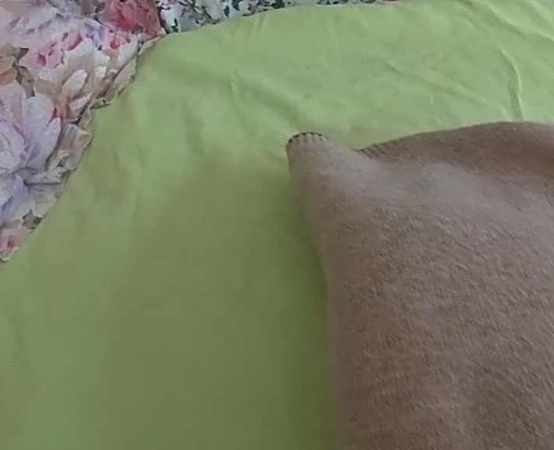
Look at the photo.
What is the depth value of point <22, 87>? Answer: 444 millimetres
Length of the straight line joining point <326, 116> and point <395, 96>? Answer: 62 millimetres
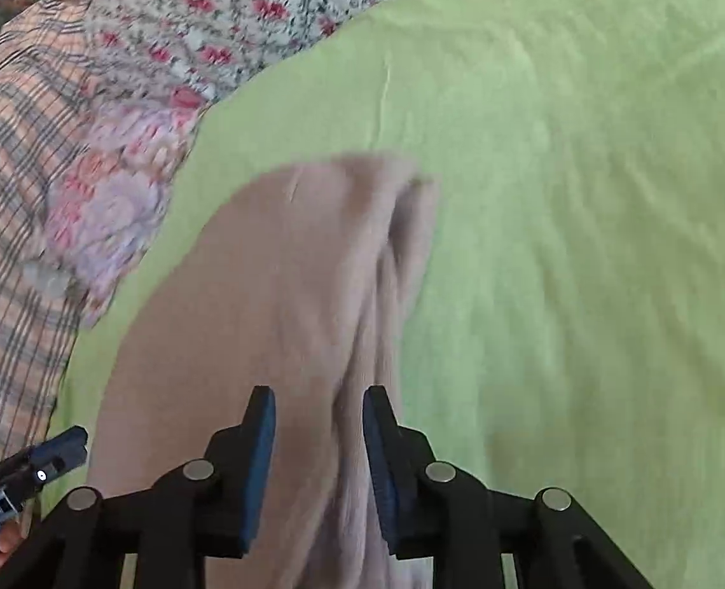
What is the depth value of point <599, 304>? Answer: 159 millimetres
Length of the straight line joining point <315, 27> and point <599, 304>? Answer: 501 millimetres
